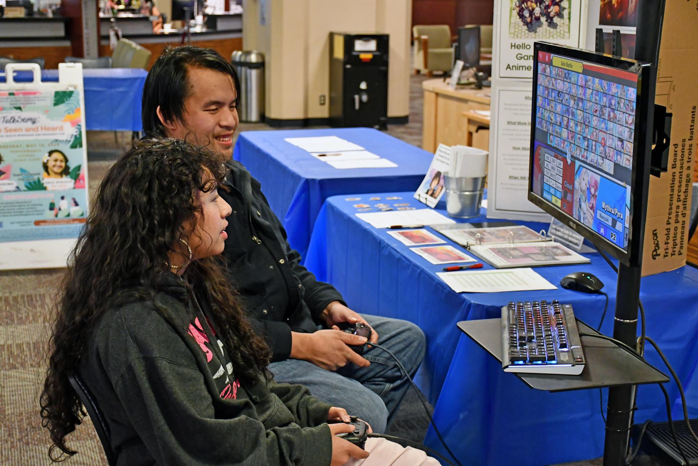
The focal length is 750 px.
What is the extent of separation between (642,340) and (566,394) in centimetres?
36

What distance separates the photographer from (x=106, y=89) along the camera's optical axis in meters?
6.54

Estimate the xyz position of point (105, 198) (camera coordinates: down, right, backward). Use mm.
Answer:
(-60, -419, -1298)

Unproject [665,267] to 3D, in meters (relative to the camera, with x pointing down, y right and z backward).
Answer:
(0.09, 0.87, -2.08)

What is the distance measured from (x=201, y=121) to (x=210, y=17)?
9964 mm

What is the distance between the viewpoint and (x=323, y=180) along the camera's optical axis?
3.09 m

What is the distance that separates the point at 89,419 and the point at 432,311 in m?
1.36

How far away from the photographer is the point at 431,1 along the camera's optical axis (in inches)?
632

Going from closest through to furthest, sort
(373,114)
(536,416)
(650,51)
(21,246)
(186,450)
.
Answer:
1. (186,450)
2. (650,51)
3. (536,416)
4. (21,246)
5. (373,114)

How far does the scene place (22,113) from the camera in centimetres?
386

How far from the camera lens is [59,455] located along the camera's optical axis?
2.37 m

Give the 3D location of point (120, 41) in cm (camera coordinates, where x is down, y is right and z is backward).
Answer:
(-210, -250, -825)

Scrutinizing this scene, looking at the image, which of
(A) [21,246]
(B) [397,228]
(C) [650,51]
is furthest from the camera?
(A) [21,246]

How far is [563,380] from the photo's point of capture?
1.40m

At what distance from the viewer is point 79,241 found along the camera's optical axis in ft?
4.38

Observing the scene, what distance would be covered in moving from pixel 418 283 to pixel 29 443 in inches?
53.7

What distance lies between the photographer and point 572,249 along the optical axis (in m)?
2.24

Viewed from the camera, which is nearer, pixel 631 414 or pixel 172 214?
pixel 172 214

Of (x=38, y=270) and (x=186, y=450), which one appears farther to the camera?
(x=38, y=270)

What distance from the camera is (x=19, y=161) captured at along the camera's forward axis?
154 inches

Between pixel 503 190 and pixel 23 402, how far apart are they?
1846 mm

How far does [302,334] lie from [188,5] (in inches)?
379

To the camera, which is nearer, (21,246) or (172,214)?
(172,214)
